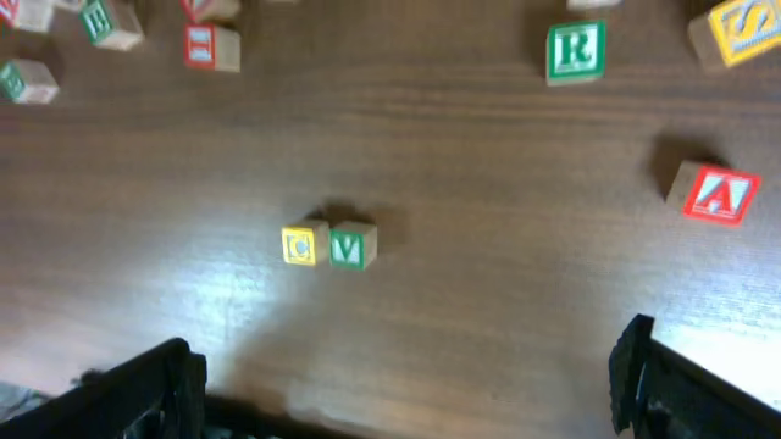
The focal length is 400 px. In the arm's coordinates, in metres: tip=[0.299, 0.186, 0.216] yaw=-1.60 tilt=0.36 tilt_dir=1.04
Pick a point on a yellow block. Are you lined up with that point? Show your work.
Yellow block: pixel (738, 38)
Going straight down, the gripper lands at: (482, 194)
Gap right in the image ≈ 0.129 m
Gap up in the image ≈ 0.099 m
Image right, in the arm's axes = (cos(yaw), sin(yaw)) = (cos(-1.60), sin(-1.60)) = (-0.029, -1.000)
Image up, in the arm's axes = (-sin(yaw), cos(yaw)) = (1.000, -0.029)
Move = gap right · image right + gap up · image up = 0.129 · (-0.029, -1.000) + 0.099 · (1.000, -0.029) = (0.095, -0.132) m
New position = tip + move = (0.299, 0.186) + (0.095, -0.132) = (0.394, 0.054) m
Length of the move = √(0.095² + (-0.132)²) = 0.163 m
Lined up (within 0.02 m)? 0.163 ≥ 0.02, so no
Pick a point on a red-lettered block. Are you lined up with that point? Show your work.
Red-lettered block: pixel (714, 190)
Going straight down, the gripper lands at: (482, 194)
Gap right in the image ≈ 0.135 m
Gap up in the image ≈ 0.017 m
Image right, in the arm's axes = (cos(yaw), sin(yaw)) = (cos(-1.60), sin(-1.60)) = (-0.029, -1.000)
Image up, in the arm's axes = (-sin(yaw), cos(yaw)) = (1.000, -0.029)
Move = gap right · image right + gap up · image up = 0.135 · (-0.029, -1.000) + 0.017 · (1.000, -0.029) = (0.013, -0.135) m
New position = tip + move = (0.299, 0.186) + (0.013, -0.135) = (0.312, 0.051) m
Length of the move = √(0.013² + (-0.135)²) = 0.136 m
Lined up (within 0.02 m)? 0.136 ≥ 0.02, so no
